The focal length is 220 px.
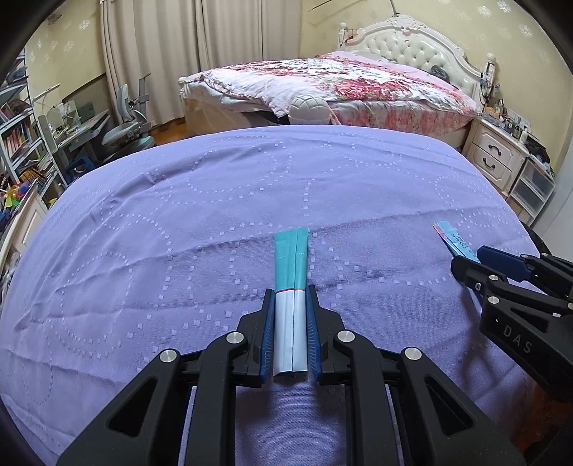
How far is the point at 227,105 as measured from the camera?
0.653 meters

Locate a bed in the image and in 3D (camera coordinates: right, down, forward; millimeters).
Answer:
[340,85], at (148, -447, 507)

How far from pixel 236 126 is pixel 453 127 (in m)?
1.243

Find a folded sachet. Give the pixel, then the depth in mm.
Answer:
(291, 272), 126 mm

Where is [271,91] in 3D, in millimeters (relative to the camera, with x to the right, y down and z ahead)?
(-46, -378, 465)

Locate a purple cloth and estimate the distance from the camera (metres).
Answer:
(178,214), 0.176 metres

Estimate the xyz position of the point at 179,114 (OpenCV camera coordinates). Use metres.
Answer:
(-1.307, -1.511, 2.066)

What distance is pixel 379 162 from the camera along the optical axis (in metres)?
0.226

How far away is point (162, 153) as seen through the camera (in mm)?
259

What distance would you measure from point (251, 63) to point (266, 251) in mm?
1817

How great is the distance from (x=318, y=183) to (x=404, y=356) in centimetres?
16.8

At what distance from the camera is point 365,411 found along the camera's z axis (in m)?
0.041

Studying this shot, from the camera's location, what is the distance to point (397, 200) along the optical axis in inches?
7.23

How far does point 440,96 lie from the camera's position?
29.84 inches

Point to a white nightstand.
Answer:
(497, 153)

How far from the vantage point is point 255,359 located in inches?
2.57

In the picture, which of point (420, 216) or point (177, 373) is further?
point (420, 216)

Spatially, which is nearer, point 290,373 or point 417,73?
point 290,373

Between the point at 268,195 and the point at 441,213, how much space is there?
0.537 feet

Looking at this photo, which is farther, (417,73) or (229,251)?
(417,73)

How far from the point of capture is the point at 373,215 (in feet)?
0.560
